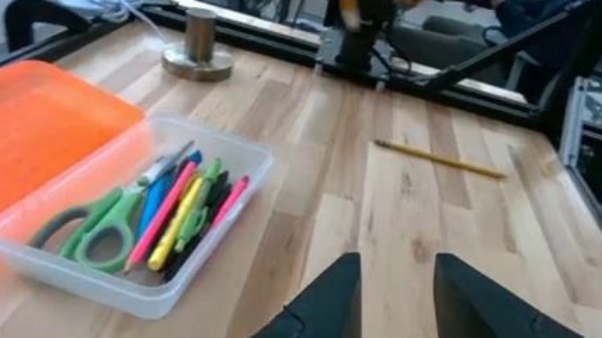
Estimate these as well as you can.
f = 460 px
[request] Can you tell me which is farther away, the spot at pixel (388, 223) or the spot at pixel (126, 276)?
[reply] It would be the spot at pixel (388, 223).
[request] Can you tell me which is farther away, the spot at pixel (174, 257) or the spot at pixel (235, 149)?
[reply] It would be the spot at pixel (235, 149).
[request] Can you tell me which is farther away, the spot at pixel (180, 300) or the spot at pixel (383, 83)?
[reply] It would be the spot at pixel (383, 83).
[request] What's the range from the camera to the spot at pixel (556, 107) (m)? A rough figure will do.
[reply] I'd say 0.74 metres.
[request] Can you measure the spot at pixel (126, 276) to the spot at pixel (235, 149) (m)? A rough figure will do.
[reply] ~0.18 metres
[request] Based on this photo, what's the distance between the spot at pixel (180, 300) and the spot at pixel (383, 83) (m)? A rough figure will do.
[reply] Roughly 0.54 metres.
